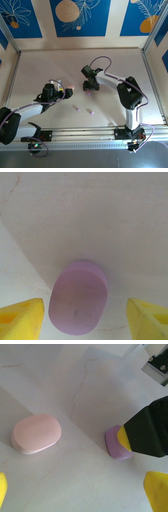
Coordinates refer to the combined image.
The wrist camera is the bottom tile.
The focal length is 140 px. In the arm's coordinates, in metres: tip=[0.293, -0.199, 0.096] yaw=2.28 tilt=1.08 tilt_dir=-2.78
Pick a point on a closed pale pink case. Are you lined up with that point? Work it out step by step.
Closed pale pink case: pixel (35, 433)
Going straight down, the gripper lands at: (35, 490)
Gap right in the image: about -0.016 m
Gap up in the image: about 0.055 m
Image right, in the arm's axes = (cos(yaw), sin(yaw)) = (cos(2.28), sin(2.28)) = (-0.651, 0.759)
Image up, in the arm's axes = (-sin(yaw), cos(yaw)) = (-0.759, -0.651)
Move = gap right * image right + gap up * image up = -0.016 * (-0.651, 0.759) + 0.055 * (-0.759, -0.651) = (-0.031, -0.048) m
New position = tip + move = (0.293, -0.199) + (-0.031, -0.048) = (0.262, -0.247) m
Length of the move = sqrt((-0.031)^2 + (-0.048)^2) = 0.057 m
Lined up (within 0.02 m)? 0.057 >= 0.02, so no
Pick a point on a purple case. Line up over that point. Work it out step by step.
Purple case: pixel (118, 448)
Going straight down, the gripper lands at: (35, 490)
Gap right in the image: about 0.118 m
Gap up in the image: about 0.065 m
Image right, in the arm's axes = (cos(yaw), sin(yaw)) = (cos(2.28), sin(2.28)) = (-0.651, 0.759)
Image up, in the arm's axes = (-sin(yaw), cos(yaw)) = (-0.759, -0.651)
Move = gap right * image right + gap up * image up = 0.118 * (-0.651, 0.759) + 0.065 * (-0.759, -0.651) = (-0.126, 0.047) m
New position = tip + move = (0.293, -0.199) + (-0.126, 0.047) = (0.167, -0.152) m
Length of the move = sqrt((-0.126)^2 + 0.047^2) = 0.134 m
Already lined up (within 0.02 m)? 0.134 >= 0.02, so no
